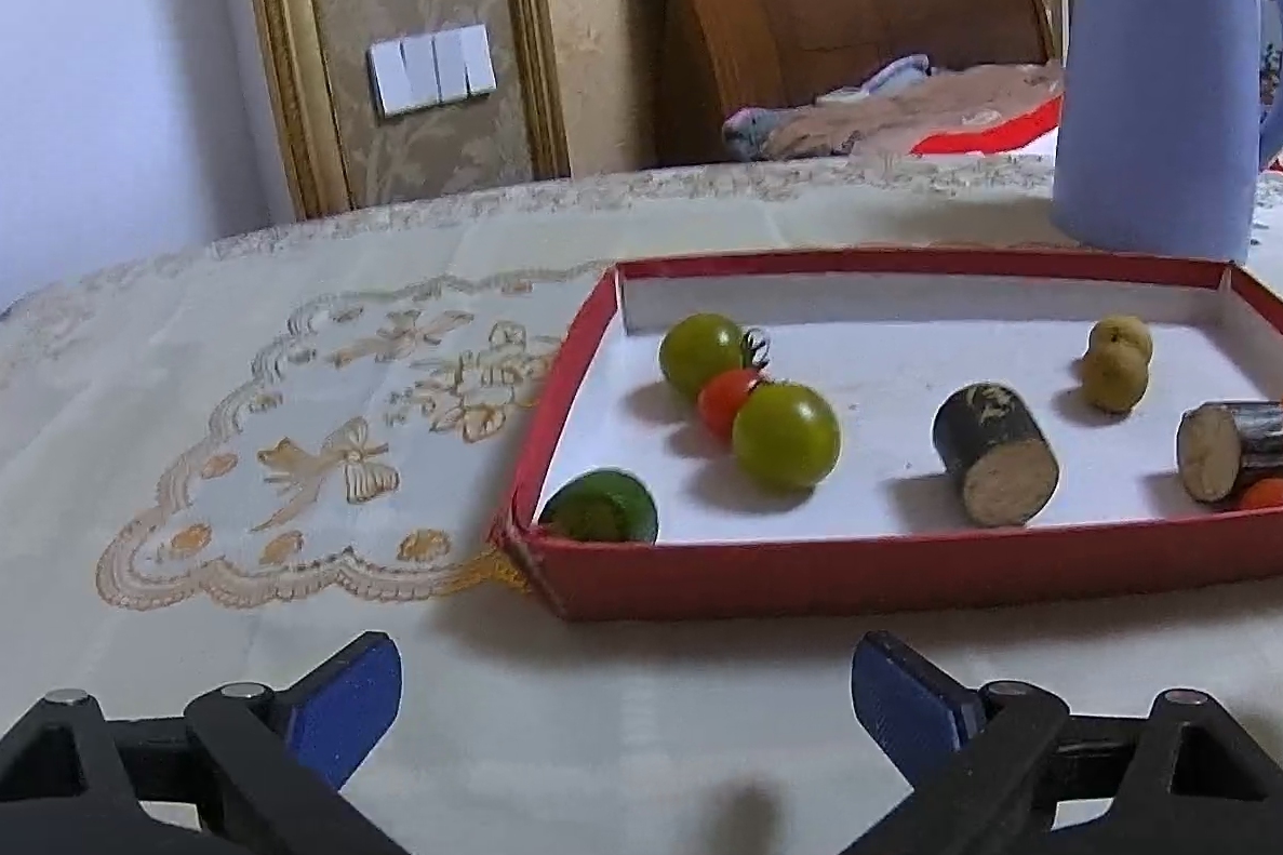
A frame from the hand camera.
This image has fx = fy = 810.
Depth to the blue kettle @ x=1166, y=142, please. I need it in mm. 389 mm
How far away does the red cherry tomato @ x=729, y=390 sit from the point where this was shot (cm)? 27.9 cm
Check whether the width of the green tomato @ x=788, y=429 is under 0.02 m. nope
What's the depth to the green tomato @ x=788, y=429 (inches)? 9.8 in
